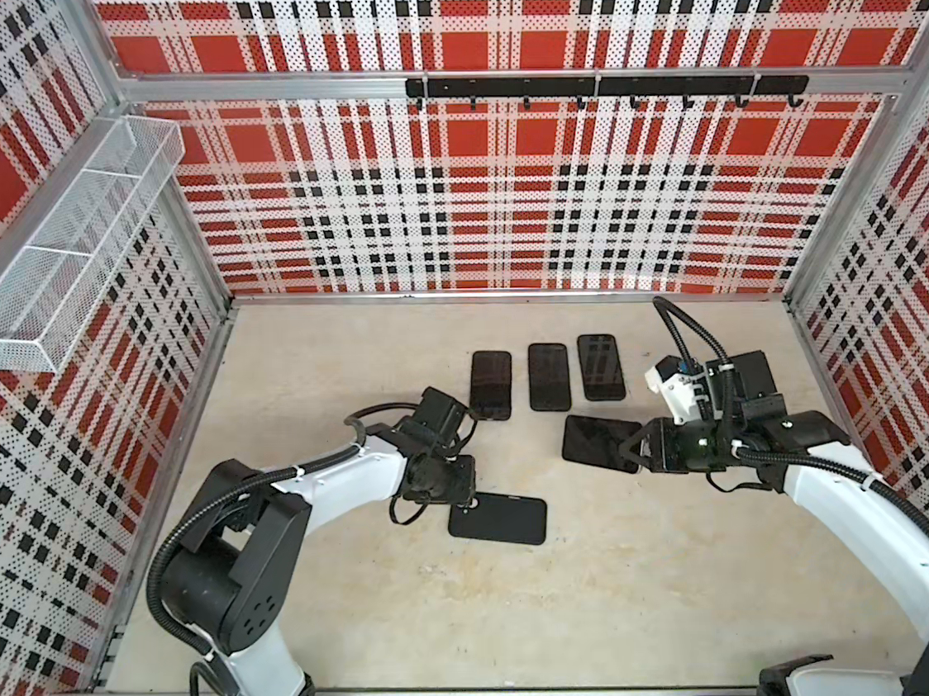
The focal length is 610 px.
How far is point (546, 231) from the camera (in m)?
1.178
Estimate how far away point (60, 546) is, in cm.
80.2
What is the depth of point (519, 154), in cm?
104.3
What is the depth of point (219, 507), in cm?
47.4
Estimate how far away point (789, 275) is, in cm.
123.5
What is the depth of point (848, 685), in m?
0.561
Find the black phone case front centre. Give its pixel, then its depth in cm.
(550, 383), 110.3 cm
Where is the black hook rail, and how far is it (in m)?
(417, 90), 0.895 m
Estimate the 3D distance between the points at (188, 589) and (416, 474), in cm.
27.1
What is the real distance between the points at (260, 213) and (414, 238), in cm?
28.6
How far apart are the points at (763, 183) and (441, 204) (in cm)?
57.8
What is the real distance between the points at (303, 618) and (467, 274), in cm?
72.1
